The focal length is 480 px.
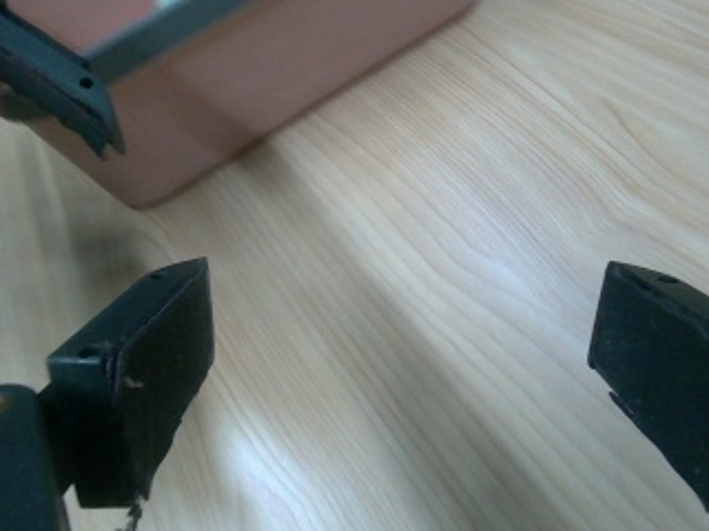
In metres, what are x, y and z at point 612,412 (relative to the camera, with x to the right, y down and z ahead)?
(0.086, 0.049, 0.161)

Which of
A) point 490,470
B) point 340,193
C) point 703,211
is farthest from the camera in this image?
point 340,193

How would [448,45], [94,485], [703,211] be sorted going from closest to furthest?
[94,485]
[703,211]
[448,45]

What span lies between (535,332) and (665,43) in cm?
17.0

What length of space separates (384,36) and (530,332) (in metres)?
0.18

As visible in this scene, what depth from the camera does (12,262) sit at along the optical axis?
0.27 m

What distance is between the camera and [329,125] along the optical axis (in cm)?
26.3

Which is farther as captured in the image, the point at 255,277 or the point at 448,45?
the point at 448,45

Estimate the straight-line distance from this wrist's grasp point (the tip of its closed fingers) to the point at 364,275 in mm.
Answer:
98

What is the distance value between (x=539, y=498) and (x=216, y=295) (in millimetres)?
154

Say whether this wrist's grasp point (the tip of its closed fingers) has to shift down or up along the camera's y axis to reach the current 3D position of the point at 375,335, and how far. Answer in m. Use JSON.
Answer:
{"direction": "down", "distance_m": 0.022}

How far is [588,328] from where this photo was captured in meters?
0.18

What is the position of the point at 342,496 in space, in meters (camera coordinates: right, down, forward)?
(-0.004, 0.081, 0.167)

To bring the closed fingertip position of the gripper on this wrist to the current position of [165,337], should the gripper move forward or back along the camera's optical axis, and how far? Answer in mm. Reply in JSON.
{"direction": "back", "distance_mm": 37}

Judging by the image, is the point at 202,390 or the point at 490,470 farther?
the point at 202,390

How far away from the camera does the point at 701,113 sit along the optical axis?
211mm

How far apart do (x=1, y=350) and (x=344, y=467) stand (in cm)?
18.5

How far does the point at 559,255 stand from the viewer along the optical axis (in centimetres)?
19.3

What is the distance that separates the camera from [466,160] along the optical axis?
0.23 metres

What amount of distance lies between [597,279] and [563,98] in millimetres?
100

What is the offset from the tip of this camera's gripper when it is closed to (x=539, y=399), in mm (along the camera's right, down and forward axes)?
(56, 40, 56)

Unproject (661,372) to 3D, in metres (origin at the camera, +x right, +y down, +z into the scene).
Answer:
(0.050, 0.017, 0.077)

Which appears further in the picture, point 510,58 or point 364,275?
point 510,58

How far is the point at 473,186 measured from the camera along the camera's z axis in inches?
8.66

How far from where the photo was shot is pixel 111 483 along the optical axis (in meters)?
0.07

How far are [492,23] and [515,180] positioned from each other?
11.5 centimetres

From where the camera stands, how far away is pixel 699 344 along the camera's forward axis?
0.07 m
